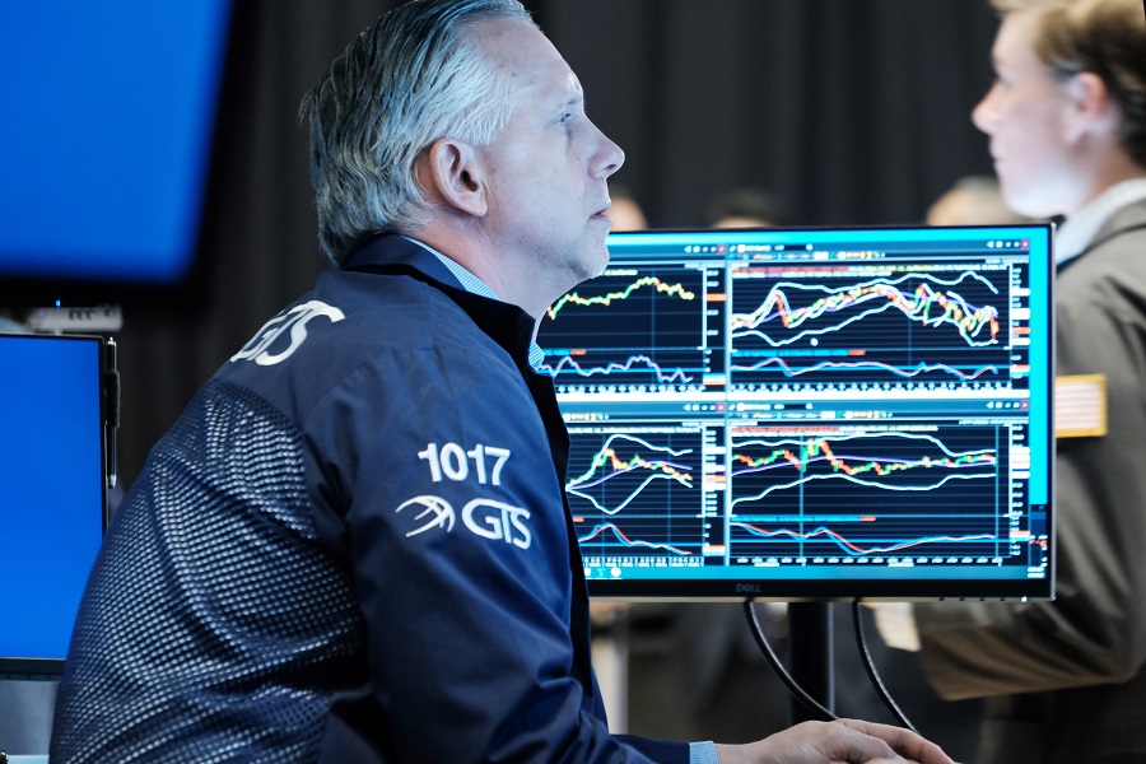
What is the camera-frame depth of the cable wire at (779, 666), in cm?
673.0
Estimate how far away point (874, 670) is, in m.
6.692
